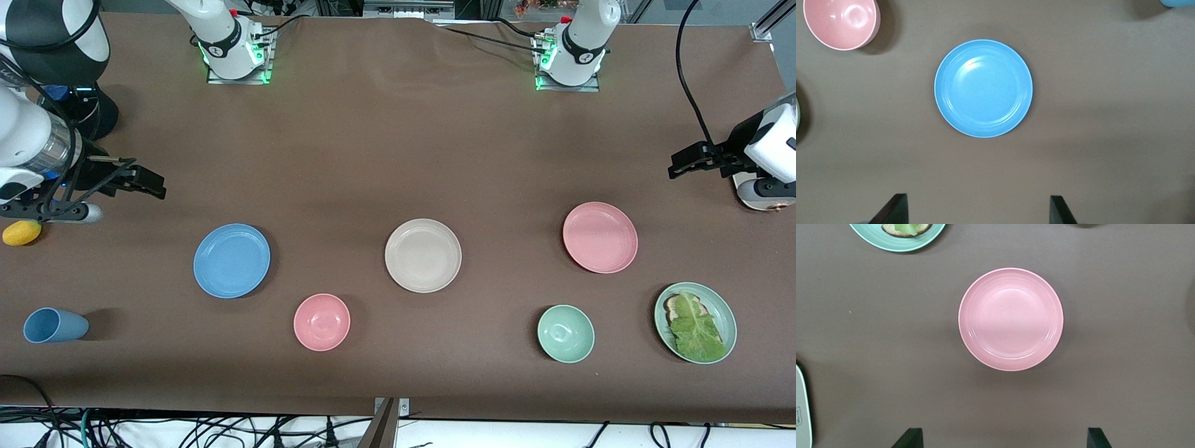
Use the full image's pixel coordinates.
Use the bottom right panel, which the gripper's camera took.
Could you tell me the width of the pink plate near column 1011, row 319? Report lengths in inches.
approximately 7.8 in
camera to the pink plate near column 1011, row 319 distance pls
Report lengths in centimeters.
approximately 54.6 cm
